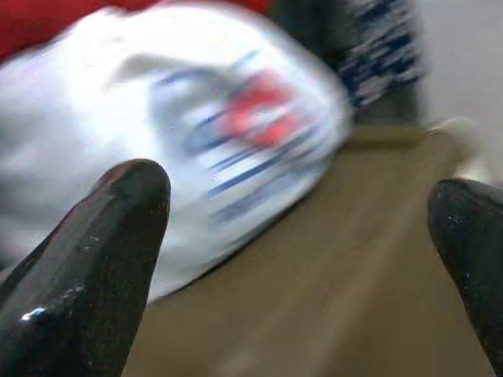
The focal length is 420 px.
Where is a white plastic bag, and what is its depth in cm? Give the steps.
Position in the image: (195, 87)
Edges: (69, 30), (224, 257)
Span in pixels = √((224 - 69)² + (257 - 30)²) = 275 px
True span ≈ 21.4 cm
Distance from the camera = focal length · true span / span in pixels = 420 · 21.4 / 275 = 32.7 cm
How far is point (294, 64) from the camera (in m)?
0.39
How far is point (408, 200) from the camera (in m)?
0.32
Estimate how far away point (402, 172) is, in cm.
36.4
